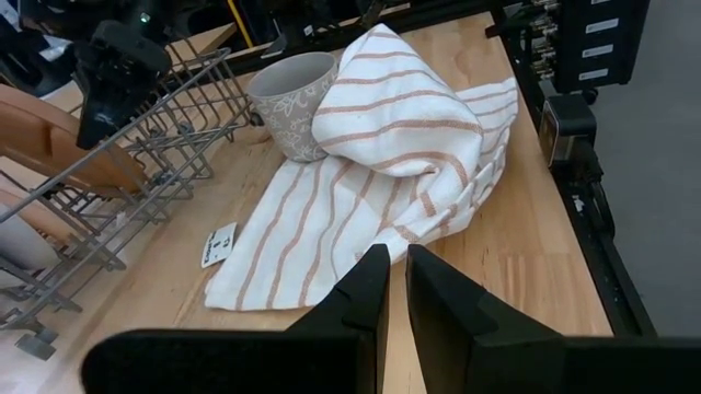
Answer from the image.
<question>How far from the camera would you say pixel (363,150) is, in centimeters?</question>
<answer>roughly 32.2 cm</answer>
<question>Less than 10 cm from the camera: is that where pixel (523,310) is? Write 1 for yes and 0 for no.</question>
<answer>0</answer>
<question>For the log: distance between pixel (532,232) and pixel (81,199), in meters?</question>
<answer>roughly 0.574 m</answer>
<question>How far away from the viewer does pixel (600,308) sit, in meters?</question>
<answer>roughly 0.210 m</answer>
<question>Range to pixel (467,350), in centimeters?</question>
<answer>roughly 5.8 cm</answer>
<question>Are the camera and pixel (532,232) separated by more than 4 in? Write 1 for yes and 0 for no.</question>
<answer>1</answer>
